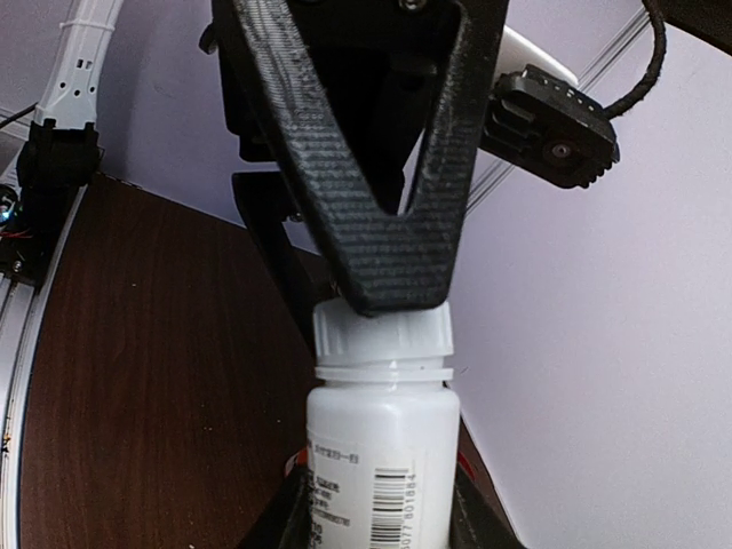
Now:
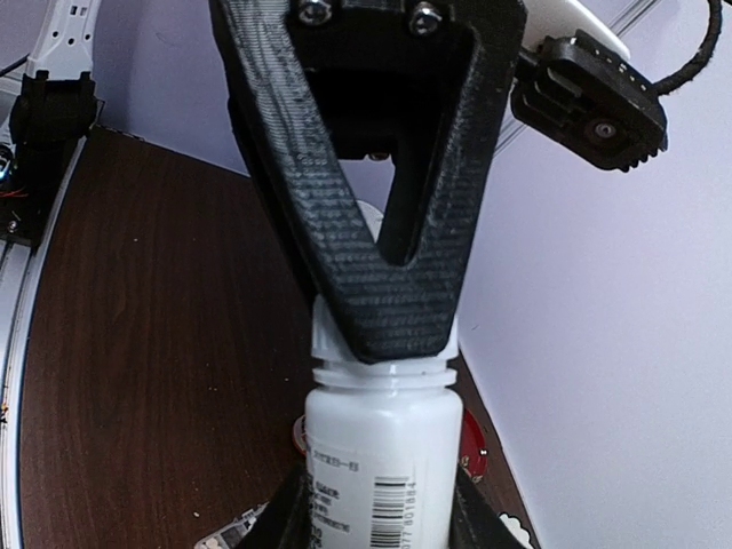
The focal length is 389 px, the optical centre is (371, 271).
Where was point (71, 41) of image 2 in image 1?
[77, 93]
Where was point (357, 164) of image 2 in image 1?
hidden
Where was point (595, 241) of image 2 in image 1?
[578, 281]
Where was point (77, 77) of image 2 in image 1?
[81, 127]
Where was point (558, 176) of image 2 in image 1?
[541, 219]
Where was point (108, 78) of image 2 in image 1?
[109, 129]
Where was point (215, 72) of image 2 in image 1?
[210, 125]
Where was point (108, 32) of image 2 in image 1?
[110, 85]
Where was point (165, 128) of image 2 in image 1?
[161, 178]
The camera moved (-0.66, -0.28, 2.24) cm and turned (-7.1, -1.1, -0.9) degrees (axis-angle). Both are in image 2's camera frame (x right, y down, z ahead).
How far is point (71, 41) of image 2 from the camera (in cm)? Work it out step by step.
In image 1: (77, 93)
Lens distortion: too large to triangulate
Depth ≈ 23.7 cm
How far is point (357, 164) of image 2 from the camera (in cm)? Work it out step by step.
In image 1: hidden, so can't triangulate
Depth ≈ 77.4 cm
